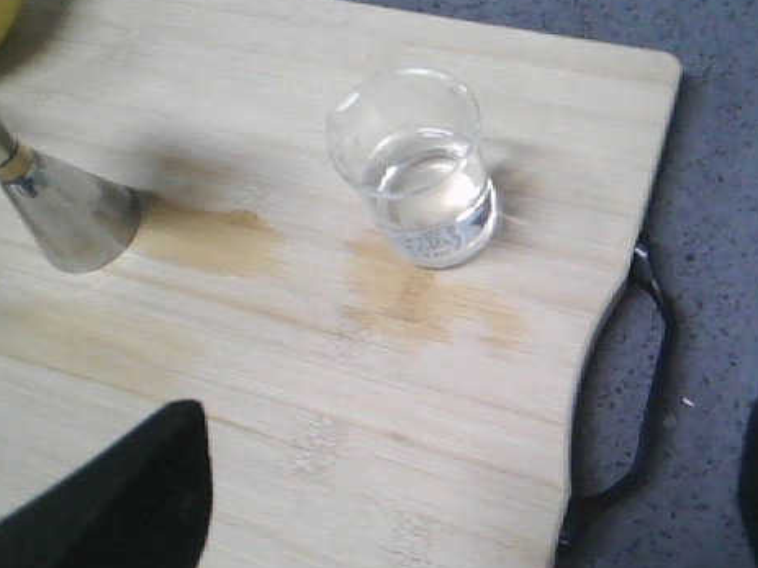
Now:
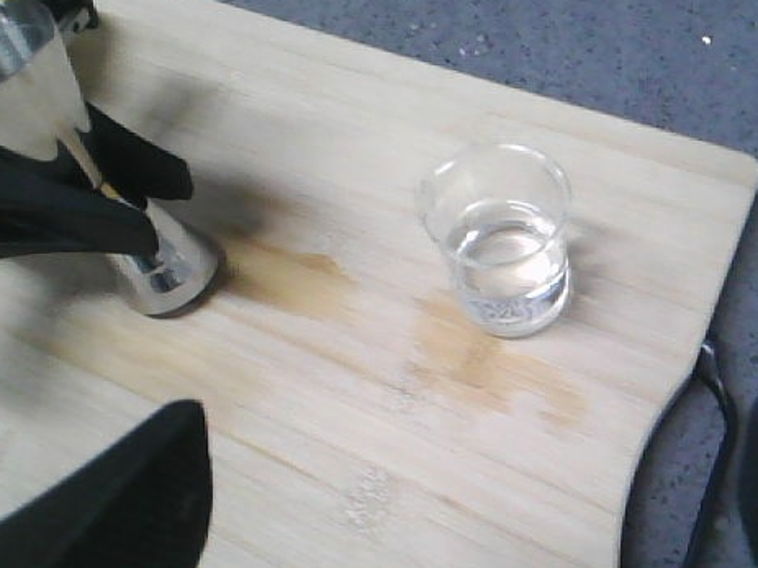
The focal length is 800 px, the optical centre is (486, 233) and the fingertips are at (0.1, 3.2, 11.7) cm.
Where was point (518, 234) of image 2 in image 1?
[438, 162]
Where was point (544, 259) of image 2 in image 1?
[466, 183]
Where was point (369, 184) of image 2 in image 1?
[285, 131]
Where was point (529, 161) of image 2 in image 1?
[432, 83]
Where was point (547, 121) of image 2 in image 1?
[461, 44]
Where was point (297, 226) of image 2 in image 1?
[215, 184]
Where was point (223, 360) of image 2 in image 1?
[154, 330]
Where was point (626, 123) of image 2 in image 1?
[541, 36]
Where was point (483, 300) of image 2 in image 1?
[409, 233]
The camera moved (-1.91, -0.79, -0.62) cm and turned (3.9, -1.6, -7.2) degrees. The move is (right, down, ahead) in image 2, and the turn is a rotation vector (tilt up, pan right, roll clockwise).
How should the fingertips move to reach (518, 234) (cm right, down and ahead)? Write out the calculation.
Match in image 1: (438, 162)
Lens distortion: small
Corrected for the turn = (438, 162) rotated by (-3.9, 1.6, 7.2) degrees = (466, 213)
Parallax in x = 466 - 518 = -52 px
Pixels from centre = 466 - 486 = -20 px
Depth = (focal length × move right - pixels from centre × move ahead) / parallax = (800 × (-1.91) - (-20) × (-0.62)) / (-52) = (-1528 - 12.4) / (-52) = -1540.4 / (-52) = 29.6 cm
Right of the camera = (x - centre x) × depth / focal length = (518 - 486) × 29.6 / 800 = 1.2 cm
Down from the camera = (y - centre y) × depth / focal length = (234 - 233) × 29.6 / 800 = 0.0 cm
Offset = (right, down, depth) - fingertips = (1.2, 0.0, 29.6) - (0.1, 3.2, 11.7) = (1.1, -3.2, 17.9) cm
Between the fingers? no
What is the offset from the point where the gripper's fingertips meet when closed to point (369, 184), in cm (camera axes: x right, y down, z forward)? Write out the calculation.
Match in image 1: (285, 131)
Lens distortion: small
Corrected for the turn = (285, 131) rotated by (-3.9, 1.6, 7.2) degrees = (321, 164)
Parallax in x = 321 - 369 = -48 px
Pixels from centre = 321 - 486 = -165 px
Depth = (focal length × move right - pixels from centre × move ahead) / parallax = (800 × (-1.91) - (-165) × (-0.62)) / (-48) = (-1528 - 102.3) / (-48) = -1630.3 / (-48) = 34.0 cm
Right of the camera = (x - centre x) × depth / focal length = (369 - 486) × 34.0 / 800 = -5.0 cm
Down from the camera = (y - centre y) × depth / focal length = (184 - 233) × 34.0 / 800 = -2.1 cm
Offset = (right, down, depth) - fingertips = (-5.0, -2.1, 34.0) - (0.1, 3.2, 11.7) = (-5.1, -5.3, 22.3) cm
Between the fingers? no
